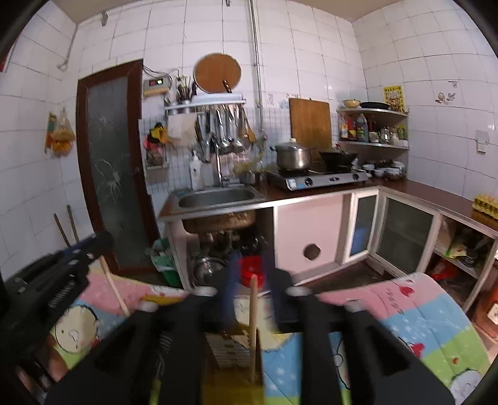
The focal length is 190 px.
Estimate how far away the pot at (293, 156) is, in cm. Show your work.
Real size ≈ 19.1 cm
Edges: (287, 142), (299, 169)
Size in the image = sqrt((299 - 287)^2 + (169 - 142)^2) = 30 px
Depth = focal length * real size / size in the image = 190 * 19.1 / 30 = 121.0 cm
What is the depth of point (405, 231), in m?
1.040
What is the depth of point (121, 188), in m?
1.297
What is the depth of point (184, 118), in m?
1.145
